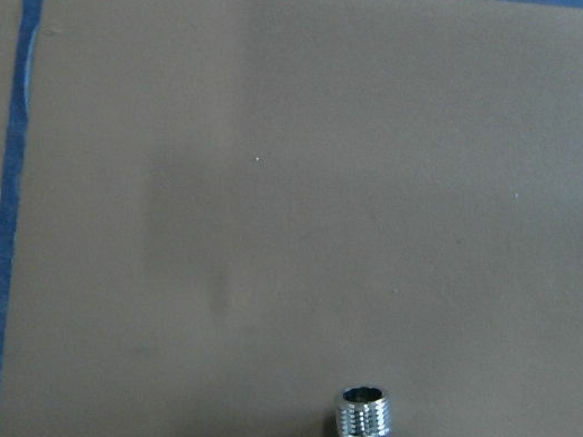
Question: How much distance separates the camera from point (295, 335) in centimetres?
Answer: 22.4 centimetres

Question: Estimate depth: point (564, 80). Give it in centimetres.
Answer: 20.4 centimetres

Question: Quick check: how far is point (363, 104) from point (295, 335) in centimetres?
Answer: 10.2 centimetres

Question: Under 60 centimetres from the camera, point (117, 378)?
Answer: Yes

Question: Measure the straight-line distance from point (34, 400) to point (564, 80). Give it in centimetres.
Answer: 26.8 centimetres

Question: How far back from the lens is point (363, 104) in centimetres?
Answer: 21.3 centimetres

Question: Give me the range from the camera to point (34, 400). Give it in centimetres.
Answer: 23.9 centimetres

